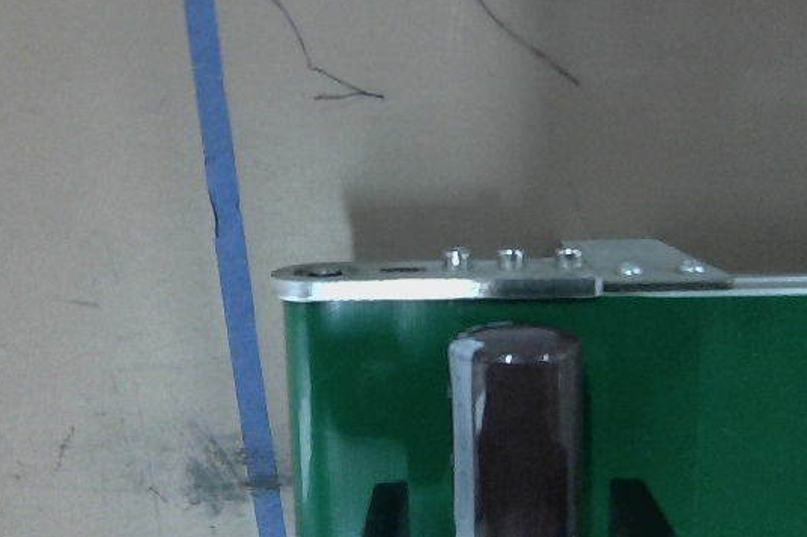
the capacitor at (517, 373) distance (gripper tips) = 0.03 meters.
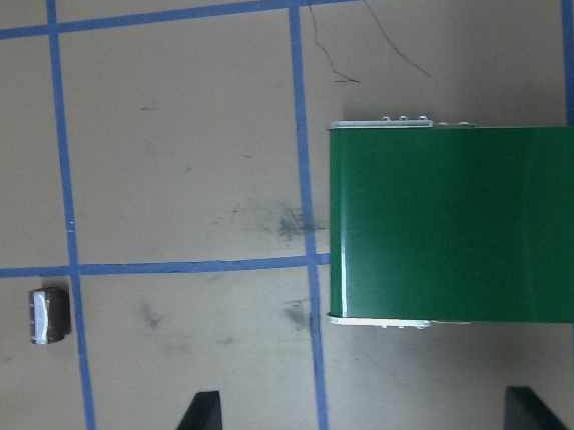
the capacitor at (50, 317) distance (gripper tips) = 0.40 meters.
